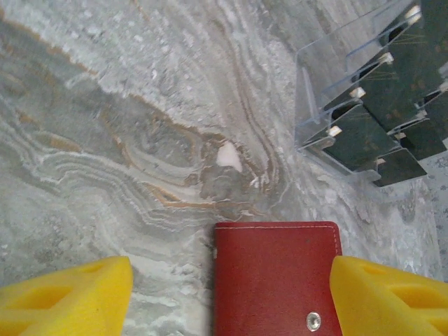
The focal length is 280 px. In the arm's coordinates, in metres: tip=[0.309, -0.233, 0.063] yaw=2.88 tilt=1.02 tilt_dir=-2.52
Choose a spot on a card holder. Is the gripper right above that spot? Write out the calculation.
Card holder: pixel (276, 272)
Where the gripper would land: (154, 264)
Gap right in the picture ≈ 0.059 m
Gap up in the picture ≈ -0.006 m
Picture right, in the arm's axes = (cos(yaw), sin(yaw)) = (cos(2.88), sin(2.88)) = (-0.966, 0.259)
Picture up, in the arm's axes = (-sin(yaw), cos(yaw)) = (-0.259, -0.966)
Move = gap right × picture right + gap up × picture up = 0.059 × (-0.966, 0.259) + (-0.006) × (-0.259, -0.966) = (-0.055, 0.021) m
New position = tip + move = (0.309, -0.233) + (-0.055, 0.021) = (0.254, -0.212) m
Length of the move = √((-0.055)² + 0.021²) = 0.059 m
Lined up (within 0.02 m)? 0.059 ≥ 0.02, so no
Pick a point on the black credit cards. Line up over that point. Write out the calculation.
Black credit cards: pixel (382, 105)
Where the gripper would land: (154, 264)
Gap right in the picture ≈ 0.169 m
Gap up in the picture ≈ 0.121 m
Picture right, in the arm's axes = (cos(yaw), sin(yaw)) = (cos(2.88), sin(2.88)) = (-0.966, 0.259)
Picture up, in the arm's axes = (-sin(yaw), cos(yaw)) = (-0.259, -0.966)
Move = gap right × picture right + gap up × picture up = 0.169 × (-0.966, 0.259) + 0.121 × (-0.259, -0.966) = (-0.195, -0.073) m
New position = tip + move = (0.309, -0.233) + (-0.195, -0.073) = (0.114, -0.306) m
Length of the move = √((-0.195)² + (-0.073)²) = 0.208 m
Lined up to begin with (within 0.02 m)? 0.208 ≥ 0.02, so no
